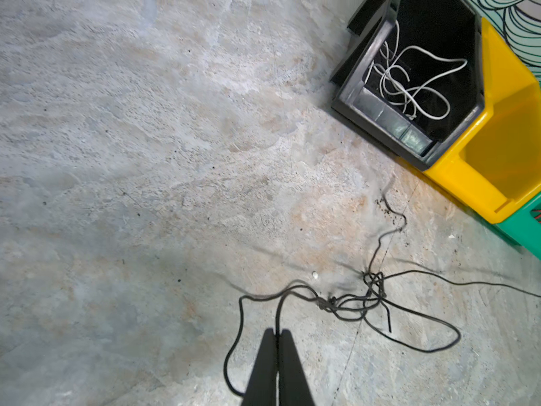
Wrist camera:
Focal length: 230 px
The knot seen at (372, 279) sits 0.205 meters from the camera.
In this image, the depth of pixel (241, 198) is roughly 0.176 meters.
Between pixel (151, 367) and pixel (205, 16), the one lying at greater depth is pixel (205, 16).
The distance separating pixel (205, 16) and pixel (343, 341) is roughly 0.284 meters.
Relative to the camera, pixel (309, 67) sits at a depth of 0.242 meters.
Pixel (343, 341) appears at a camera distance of 0.179 meters.
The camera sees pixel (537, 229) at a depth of 0.264 meters.
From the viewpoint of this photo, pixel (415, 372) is 0.199 meters away.
